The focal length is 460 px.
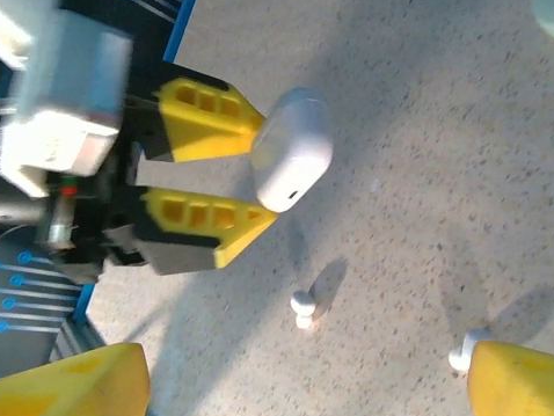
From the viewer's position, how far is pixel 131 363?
8.8 cm

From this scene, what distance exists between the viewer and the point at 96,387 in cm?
7.5

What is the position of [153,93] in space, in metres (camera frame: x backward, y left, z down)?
(-0.213, 0.057, -0.053)

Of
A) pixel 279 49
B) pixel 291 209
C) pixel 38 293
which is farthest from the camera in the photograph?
pixel 38 293

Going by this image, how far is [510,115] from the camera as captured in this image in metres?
0.264

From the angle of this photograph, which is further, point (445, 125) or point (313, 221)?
point (313, 221)

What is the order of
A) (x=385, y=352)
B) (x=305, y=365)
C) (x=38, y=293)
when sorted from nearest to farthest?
1. (x=385, y=352)
2. (x=305, y=365)
3. (x=38, y=293)

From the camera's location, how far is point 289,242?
38.7 centimetres

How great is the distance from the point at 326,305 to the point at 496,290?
0.421 feet

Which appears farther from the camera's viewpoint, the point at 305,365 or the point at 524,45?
the point at 305,365

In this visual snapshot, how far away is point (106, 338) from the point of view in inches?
24.17

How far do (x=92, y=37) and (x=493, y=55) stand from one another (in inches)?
9.63

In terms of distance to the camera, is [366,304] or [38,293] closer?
[366,304]

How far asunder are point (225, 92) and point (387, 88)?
16.3 cm

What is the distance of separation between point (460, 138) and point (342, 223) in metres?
0.107

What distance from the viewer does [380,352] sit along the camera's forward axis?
11.50 inches

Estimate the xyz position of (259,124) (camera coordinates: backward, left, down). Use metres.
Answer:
(-0.234, 0.009, -0.043)

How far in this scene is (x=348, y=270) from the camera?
0.330 meters

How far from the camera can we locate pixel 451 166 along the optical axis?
0.938 feet

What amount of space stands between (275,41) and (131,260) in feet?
1.136

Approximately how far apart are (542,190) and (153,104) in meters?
0.208

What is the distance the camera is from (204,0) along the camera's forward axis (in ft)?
2.169

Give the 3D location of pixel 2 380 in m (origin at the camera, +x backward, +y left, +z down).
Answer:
(-0.076, 0.044, 0.028)
